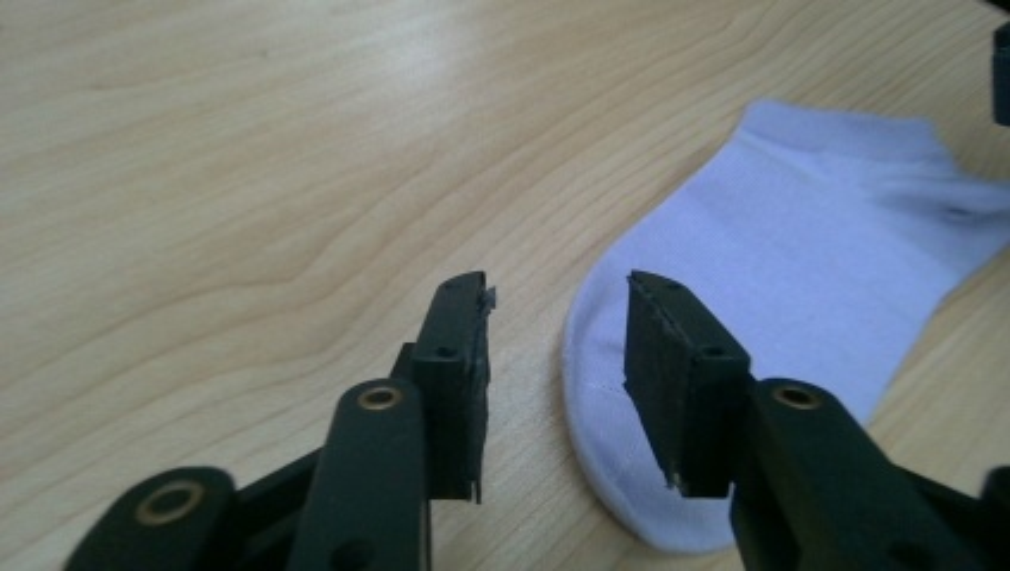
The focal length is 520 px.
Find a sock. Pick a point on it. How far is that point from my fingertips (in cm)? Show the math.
Where the fingertips would meet: pixel (549, 320), depth ≈ 11.4 cm
Sock: pixel (830, 224), depth ≈ 16.9 cm
Forward = object depth − fingertip depth = 16.9 − 11.4 = 5.5 cm
Right of the fingertips ≈ 9.7 cm
Down from the fingertips ≈ -2.8 cm
Straight-line distance = √(forward² + right² + down²) = √(5.5² + 9.7² + (-2.8)²) = 11.5 cm
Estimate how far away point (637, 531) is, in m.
0.118
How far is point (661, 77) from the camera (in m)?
0.205
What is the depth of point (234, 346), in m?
0.136
